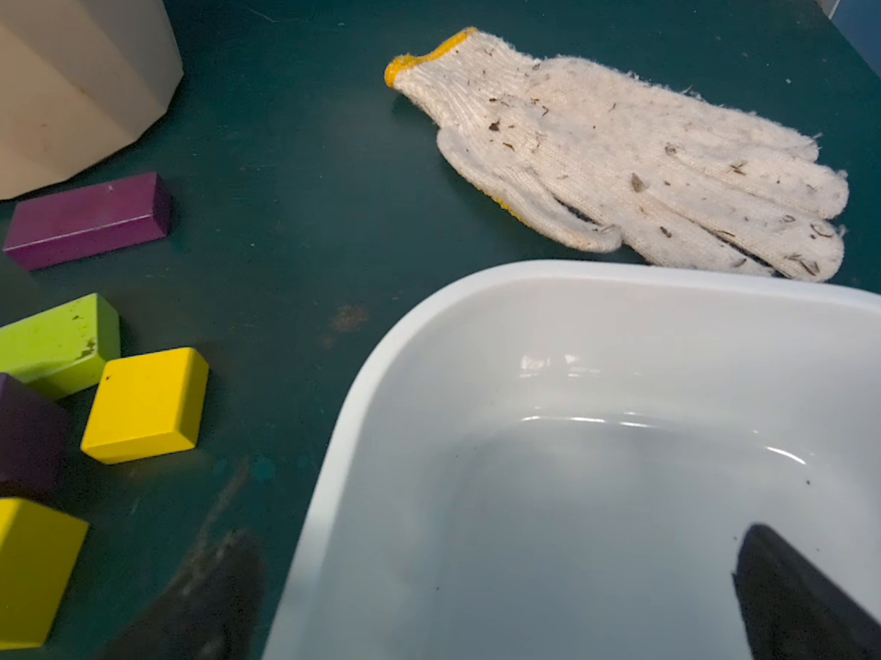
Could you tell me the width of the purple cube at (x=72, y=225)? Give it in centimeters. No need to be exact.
3 cm
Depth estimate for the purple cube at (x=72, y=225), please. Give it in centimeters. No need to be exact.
21 cm
